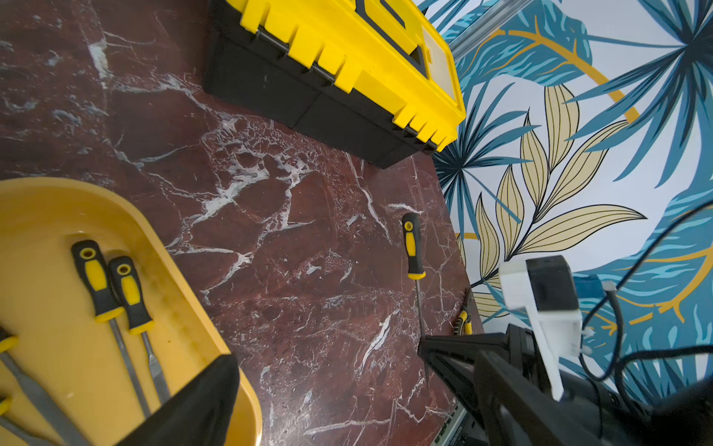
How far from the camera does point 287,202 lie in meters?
0.35

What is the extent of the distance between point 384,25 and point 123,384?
0.41 meters

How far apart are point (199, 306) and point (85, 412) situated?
0.340 feet

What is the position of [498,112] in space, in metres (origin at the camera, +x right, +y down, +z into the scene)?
(0.353, -0.253, 0.616)

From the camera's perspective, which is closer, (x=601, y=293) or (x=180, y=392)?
(x=180, y=392)

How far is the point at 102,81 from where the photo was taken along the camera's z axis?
0.24 m

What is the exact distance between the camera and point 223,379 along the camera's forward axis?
0.09 metres

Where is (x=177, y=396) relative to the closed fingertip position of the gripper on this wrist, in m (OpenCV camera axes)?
(-0.051, -0.004, -0.025)

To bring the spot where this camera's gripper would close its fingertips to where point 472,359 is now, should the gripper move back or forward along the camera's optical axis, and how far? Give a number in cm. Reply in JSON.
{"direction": "forward", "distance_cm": 13.0}

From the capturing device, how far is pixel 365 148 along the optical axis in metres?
0.44

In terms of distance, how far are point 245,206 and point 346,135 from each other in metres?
0.19

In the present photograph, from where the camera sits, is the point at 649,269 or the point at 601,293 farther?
the point at 601,293

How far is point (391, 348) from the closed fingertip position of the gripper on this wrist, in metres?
0.34

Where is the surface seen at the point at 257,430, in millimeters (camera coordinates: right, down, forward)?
(-77, 153, 196)

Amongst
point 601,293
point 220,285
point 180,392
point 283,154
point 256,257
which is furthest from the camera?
point 601,293

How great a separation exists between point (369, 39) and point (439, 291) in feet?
1.50

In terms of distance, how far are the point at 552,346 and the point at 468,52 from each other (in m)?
0.70

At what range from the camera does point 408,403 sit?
0.40 metres

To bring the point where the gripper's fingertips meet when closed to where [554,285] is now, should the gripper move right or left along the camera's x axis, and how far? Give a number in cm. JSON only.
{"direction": "right", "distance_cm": 14.4}

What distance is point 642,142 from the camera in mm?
456

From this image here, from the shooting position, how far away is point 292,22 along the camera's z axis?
0.720 feet

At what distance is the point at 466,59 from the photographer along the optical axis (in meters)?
0.66

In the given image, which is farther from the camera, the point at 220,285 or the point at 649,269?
the point at 649,269

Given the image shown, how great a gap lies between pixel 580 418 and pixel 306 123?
40.4 cm

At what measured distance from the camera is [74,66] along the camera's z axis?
231 millimetres

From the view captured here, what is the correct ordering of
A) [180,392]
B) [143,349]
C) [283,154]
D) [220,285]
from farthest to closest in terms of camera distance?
[283,154] > [220,285] > [143,349] > [180,392]

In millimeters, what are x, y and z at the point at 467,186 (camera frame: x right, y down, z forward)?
(307, -93, 687)
